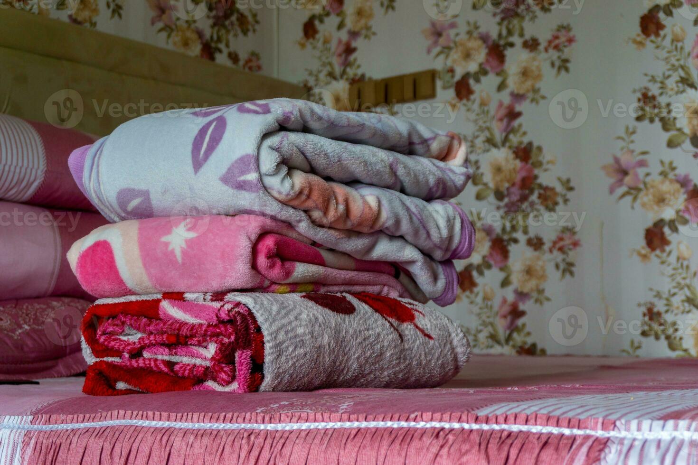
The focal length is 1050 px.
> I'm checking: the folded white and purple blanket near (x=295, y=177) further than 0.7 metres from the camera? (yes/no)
Yes.
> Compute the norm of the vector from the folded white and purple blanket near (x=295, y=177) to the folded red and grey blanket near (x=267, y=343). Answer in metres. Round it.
0.2 metres.
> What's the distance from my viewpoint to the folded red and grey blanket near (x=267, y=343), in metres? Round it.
1.1 metres.
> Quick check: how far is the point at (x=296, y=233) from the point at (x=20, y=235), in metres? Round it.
0.7 metres.
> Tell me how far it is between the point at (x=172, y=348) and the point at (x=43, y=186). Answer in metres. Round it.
0.7 metres.
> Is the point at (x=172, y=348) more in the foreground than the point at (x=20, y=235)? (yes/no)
Yes.
